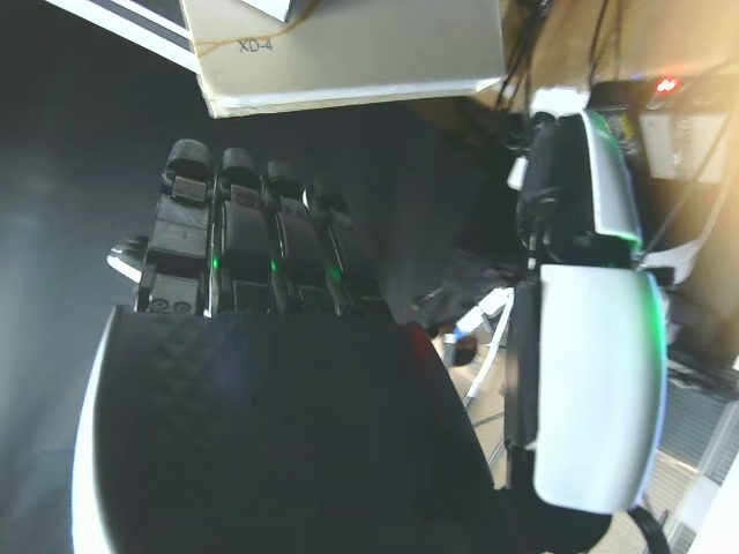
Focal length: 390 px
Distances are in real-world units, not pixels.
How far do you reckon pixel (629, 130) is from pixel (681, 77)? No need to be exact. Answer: They're about 9 centimeters apart.
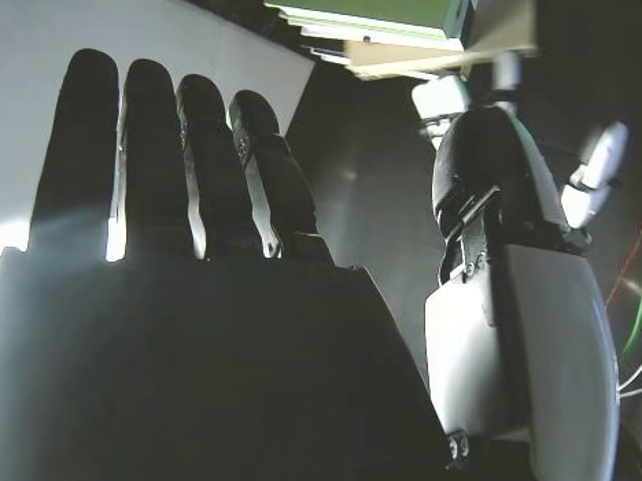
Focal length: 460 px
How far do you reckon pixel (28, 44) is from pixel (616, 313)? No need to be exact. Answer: They're about 102 centimeters apart.
